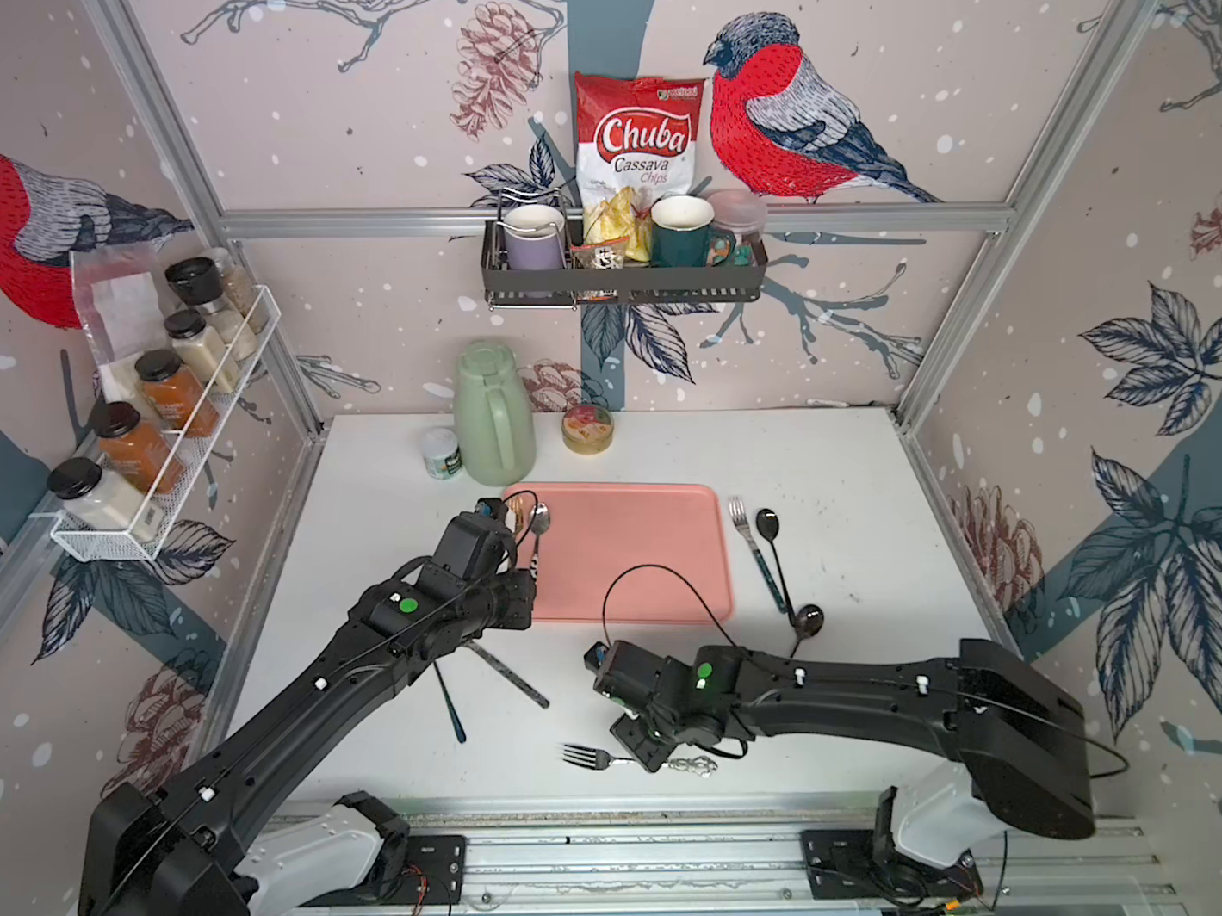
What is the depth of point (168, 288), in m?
0.78
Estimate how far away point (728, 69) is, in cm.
83.1
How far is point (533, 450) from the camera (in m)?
1.17
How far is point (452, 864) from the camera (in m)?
0.74
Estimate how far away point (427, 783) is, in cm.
81.4
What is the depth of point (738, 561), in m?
1.02
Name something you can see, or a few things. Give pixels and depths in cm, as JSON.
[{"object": "clear plastic bag", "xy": [121, 289], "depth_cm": 70.8}, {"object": "round gold tin", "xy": [586, 429], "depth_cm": 117.3}, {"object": "white powder spice jar", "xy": [98, 498], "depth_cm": 61.3}, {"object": "small green labelled can", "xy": [443, 457], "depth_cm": 110.9}, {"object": "clear jar pink lid", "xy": [741, 212], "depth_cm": 86.3}, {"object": "purple mug", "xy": [536, 232], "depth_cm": 80.8}]
